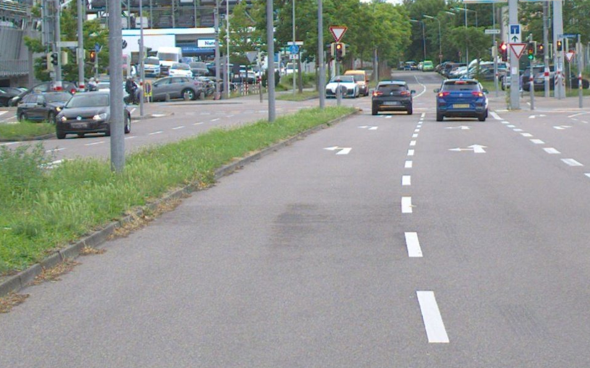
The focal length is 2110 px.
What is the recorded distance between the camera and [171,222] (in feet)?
71.8

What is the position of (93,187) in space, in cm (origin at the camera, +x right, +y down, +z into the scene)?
(-223, 3, 2352)

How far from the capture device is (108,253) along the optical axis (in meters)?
18.0

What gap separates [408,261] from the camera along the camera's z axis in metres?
17.5

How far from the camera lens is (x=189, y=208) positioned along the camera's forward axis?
23882 millimetres

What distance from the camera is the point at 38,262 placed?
1592cm

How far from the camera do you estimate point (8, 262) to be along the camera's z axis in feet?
50.2

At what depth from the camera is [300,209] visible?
2382cm

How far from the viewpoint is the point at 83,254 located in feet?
57.9

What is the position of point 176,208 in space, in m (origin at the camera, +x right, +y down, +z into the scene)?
(-1.34, 0.28, 23.84)

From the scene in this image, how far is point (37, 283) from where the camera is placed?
50.3 ft
